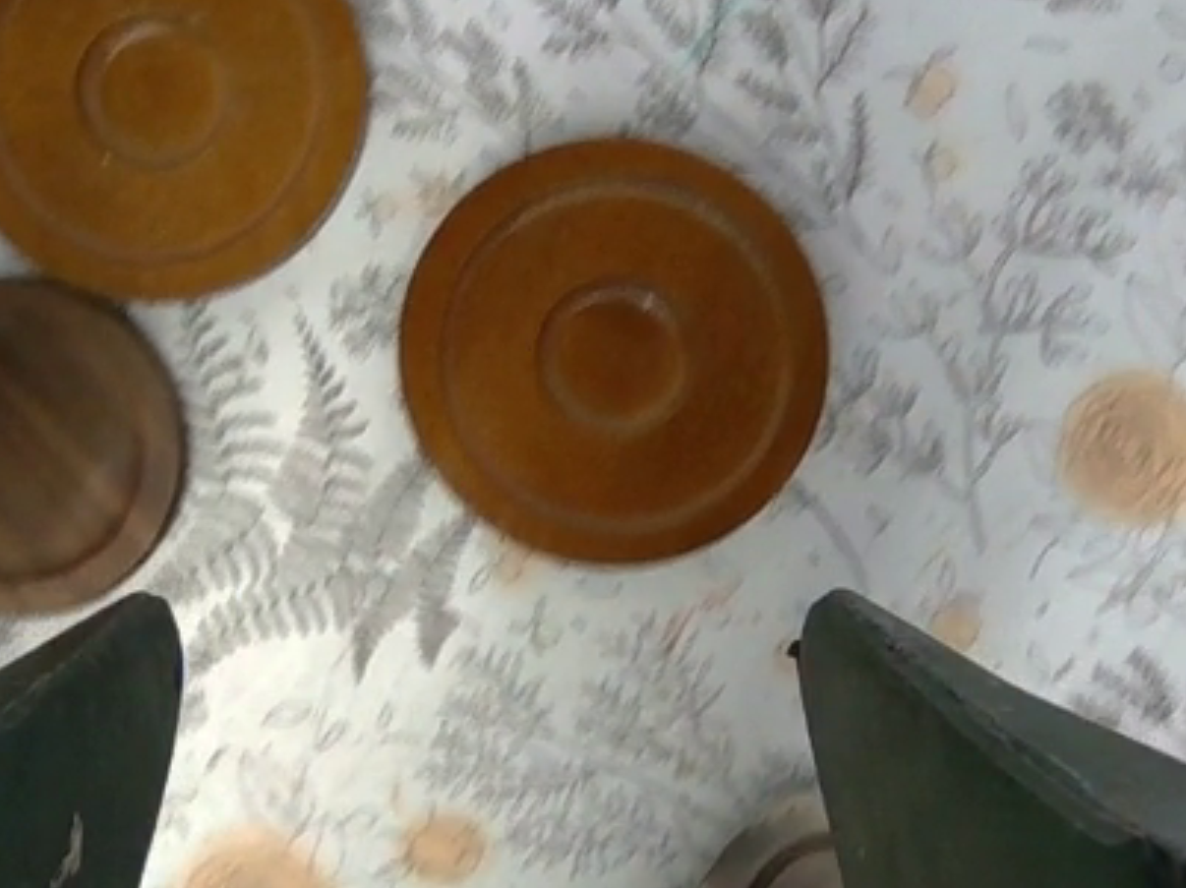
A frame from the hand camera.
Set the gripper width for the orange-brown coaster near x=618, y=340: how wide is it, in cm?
It's about 10.8 cm across.
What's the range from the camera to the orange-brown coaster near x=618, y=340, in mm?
Maybe 328 mm.
